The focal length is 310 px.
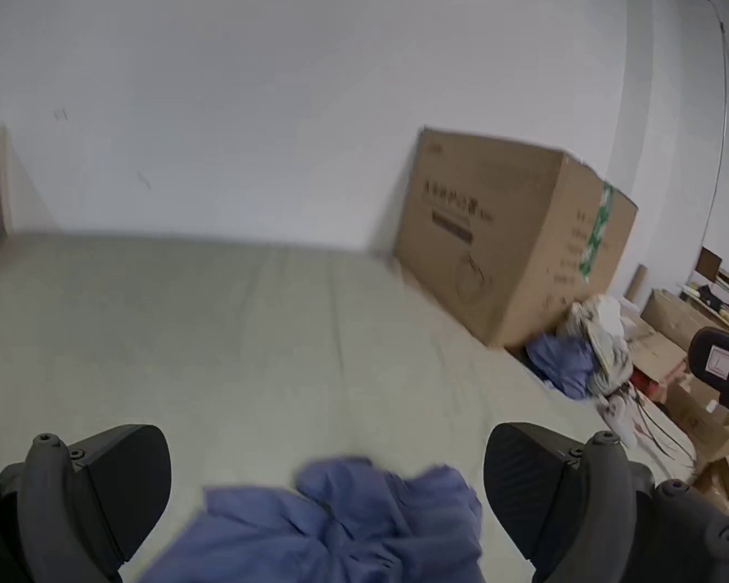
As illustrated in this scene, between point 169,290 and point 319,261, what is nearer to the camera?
point 169,290

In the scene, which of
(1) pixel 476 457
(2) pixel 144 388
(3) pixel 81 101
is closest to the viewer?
(2) pixel 144 388

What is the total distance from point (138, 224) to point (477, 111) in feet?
4.38

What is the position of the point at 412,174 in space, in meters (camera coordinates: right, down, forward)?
(0.188, -0.436, 1.109)

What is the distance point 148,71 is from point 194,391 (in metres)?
0.93

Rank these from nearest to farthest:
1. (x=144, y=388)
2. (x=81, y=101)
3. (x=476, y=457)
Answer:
(x=144, y=388) → (x=476, y=457) → (x=81, y=101)

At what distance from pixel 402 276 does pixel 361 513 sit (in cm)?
81.8

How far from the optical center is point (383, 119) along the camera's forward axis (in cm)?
97.5

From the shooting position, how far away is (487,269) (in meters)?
0.78

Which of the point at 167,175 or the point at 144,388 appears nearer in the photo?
the point at 144,388

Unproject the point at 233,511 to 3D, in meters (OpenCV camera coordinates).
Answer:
(-0.137, 0.248, 0.269)

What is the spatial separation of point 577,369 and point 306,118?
105.4 cm

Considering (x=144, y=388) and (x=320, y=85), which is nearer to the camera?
(x=144, y=388)

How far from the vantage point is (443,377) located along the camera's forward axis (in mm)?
602

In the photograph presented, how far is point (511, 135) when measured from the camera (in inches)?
46.43

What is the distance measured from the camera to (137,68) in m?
0.60

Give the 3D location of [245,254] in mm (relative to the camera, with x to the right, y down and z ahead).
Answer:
(-359, -110, 889)

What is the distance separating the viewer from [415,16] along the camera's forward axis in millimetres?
804

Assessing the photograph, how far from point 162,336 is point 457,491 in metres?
0.55

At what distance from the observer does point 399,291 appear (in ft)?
3.04

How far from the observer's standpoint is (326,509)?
12.35 inches

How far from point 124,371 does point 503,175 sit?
0.91 metres

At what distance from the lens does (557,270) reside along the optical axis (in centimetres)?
70.4
